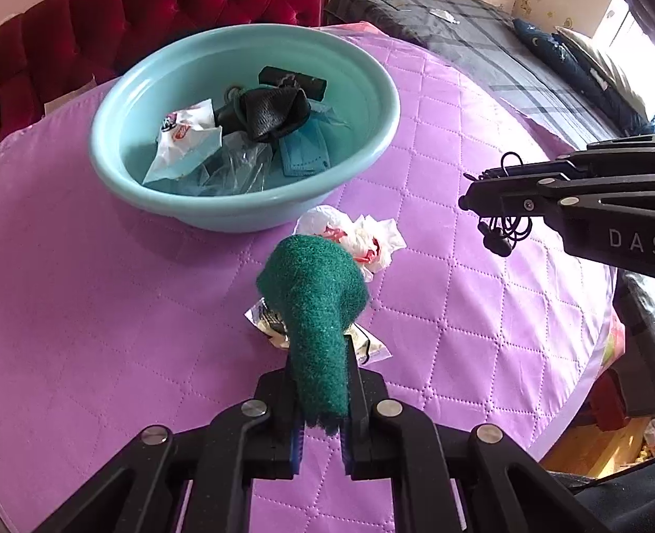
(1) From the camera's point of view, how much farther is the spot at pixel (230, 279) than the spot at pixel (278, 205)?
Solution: 7.5 centimeters more distance.
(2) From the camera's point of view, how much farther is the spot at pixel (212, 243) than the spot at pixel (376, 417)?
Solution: 20.3 centimeters more distance.
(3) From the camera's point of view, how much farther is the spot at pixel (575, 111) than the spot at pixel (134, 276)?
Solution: 67.5 centimeters more distance.
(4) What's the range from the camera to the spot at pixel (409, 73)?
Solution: Somewhere near 40.8 centimeters.
